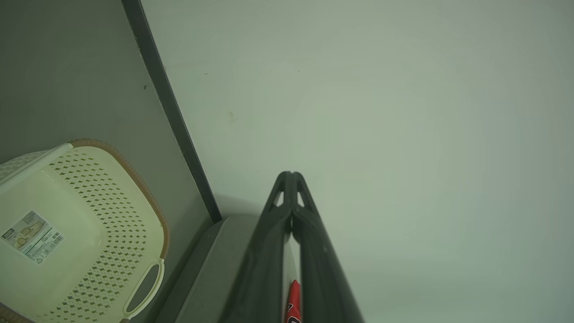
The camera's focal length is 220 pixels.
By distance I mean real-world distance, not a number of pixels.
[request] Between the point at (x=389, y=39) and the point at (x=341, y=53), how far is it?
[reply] I'd say 79 mm.
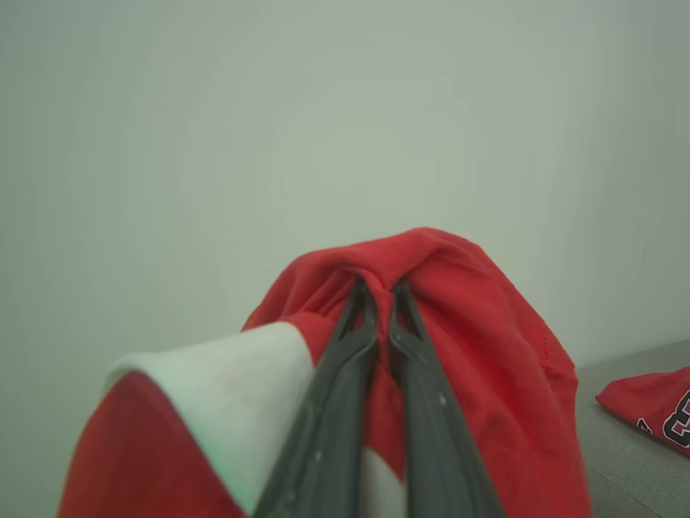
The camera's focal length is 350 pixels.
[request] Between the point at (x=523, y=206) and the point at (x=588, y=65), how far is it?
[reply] I'd say 325 mm.
